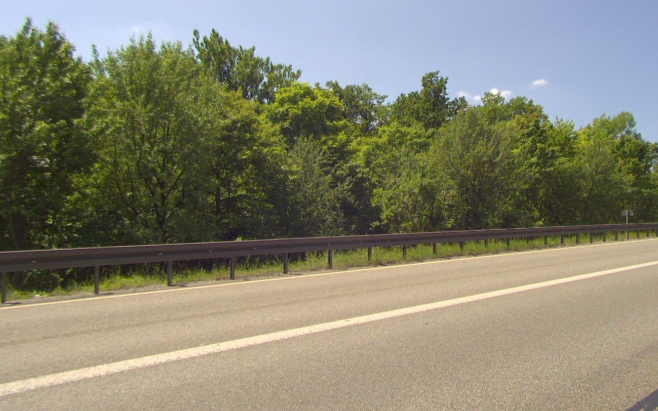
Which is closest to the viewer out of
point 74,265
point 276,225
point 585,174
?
point 74,265

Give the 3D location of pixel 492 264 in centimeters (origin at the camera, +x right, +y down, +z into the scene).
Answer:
(407, 142, 1237)

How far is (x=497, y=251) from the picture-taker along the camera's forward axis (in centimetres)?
1617

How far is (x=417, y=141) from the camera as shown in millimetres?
38310

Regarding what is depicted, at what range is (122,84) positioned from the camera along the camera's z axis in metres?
14.7

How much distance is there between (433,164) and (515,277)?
1727 cm

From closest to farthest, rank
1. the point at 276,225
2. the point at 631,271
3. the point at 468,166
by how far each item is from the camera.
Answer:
the point at 631,271, the point at 276,225, the point at 468,166

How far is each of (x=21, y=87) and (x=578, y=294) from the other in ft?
41.4

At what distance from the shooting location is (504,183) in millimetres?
23808

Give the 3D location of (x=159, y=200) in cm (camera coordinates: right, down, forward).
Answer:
(-510, -16, 1538)

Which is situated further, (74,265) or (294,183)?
(294,183)

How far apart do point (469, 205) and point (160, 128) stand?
1480cm

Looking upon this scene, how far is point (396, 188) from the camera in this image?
2762cm

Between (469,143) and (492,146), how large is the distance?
1.33 metres

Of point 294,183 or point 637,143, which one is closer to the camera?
point 294,183

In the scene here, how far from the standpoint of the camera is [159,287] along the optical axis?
937 cm

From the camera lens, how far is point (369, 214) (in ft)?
90.0

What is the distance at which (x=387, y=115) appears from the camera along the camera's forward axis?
48.2 meters

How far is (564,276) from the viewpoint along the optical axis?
10.6 meters

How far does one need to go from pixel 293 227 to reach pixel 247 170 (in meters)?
6.56

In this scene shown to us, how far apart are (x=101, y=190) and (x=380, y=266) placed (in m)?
8.84

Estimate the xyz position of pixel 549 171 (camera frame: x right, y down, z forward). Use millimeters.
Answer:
(13554, -1985, 30307)

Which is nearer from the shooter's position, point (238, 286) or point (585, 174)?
point (238, 286)
